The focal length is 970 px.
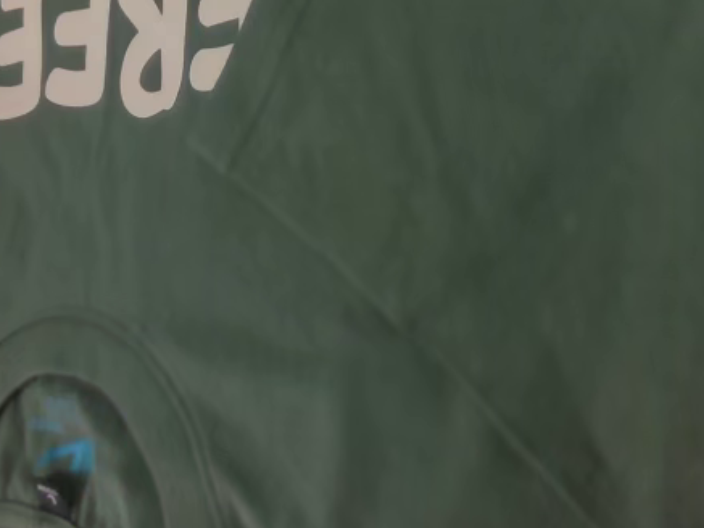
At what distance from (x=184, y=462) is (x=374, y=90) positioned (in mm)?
123

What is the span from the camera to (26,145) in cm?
35.7

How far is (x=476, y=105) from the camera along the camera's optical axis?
0.751 ft

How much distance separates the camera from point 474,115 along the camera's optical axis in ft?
0.75

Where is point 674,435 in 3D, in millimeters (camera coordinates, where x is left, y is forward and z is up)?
(-63, 194, -33)

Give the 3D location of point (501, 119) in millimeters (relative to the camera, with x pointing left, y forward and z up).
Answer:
(-34, 224, 33)

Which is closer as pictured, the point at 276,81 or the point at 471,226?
the point at 471,226

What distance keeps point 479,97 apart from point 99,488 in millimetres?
180

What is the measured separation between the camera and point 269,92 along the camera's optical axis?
275 mm

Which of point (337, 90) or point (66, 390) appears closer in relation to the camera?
point (337, 90)

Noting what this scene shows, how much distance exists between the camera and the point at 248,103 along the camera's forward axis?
0.28 m

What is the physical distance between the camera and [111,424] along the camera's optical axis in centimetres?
31.4

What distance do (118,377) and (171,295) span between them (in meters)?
0.04

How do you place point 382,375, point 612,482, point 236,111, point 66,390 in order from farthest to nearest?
point 66,390 → point 236,111 → point 382,375 → point 612,482

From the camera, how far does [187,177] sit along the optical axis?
29.7cm

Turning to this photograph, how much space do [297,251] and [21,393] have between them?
142 mm

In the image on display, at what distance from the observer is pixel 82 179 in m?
0.33

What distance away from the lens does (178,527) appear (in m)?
0.29

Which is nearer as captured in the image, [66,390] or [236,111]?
[236,111]

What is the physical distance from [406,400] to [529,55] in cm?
8.7

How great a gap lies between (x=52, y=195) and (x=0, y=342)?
60 mm

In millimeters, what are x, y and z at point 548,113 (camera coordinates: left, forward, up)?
(-43, 214, 33)

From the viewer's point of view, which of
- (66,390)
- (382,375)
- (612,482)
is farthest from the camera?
(66,390)
